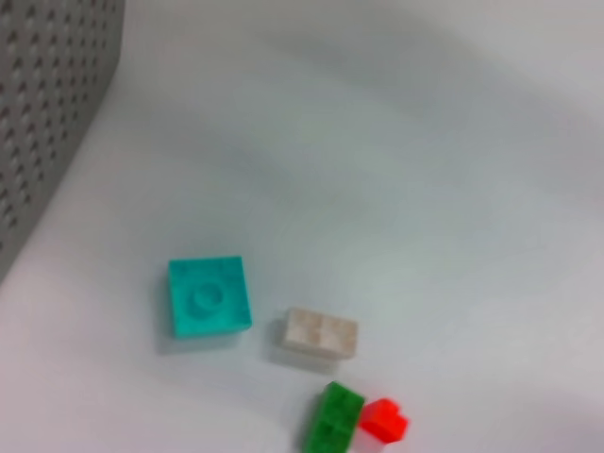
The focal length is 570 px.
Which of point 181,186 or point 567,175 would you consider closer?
point 181,186

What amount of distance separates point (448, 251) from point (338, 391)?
100 millimetres

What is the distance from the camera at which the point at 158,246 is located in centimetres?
25.0

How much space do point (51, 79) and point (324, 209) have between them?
0.458 ft

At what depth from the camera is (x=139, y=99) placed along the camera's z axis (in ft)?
0.911

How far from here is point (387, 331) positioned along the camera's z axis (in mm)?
267

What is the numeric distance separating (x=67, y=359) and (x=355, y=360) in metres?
0.119

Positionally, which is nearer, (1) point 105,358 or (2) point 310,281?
(1) point 105,358

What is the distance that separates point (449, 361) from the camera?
0.884 ft

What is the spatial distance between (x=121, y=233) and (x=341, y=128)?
12.8 centimetres

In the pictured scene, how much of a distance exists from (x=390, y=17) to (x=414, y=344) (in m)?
0.204

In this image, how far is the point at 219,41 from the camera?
30.7 cm

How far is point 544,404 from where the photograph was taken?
0.274 metres

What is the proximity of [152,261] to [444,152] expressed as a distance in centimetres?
17.2

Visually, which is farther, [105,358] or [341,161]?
[341,161]

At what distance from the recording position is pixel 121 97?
0.275 metres

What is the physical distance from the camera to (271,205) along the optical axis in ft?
0.905

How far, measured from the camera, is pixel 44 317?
0.225 meters

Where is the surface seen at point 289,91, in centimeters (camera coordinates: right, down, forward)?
(-0.4, -7.4, 30.7)

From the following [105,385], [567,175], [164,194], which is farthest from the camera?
[567,175]

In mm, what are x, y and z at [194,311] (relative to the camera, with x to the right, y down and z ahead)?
(-41, 34, 236)

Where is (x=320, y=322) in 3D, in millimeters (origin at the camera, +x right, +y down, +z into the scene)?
(11, 40, 247)

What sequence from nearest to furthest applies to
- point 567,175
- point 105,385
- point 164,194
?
point 105,385
point 164,194
point 567,175
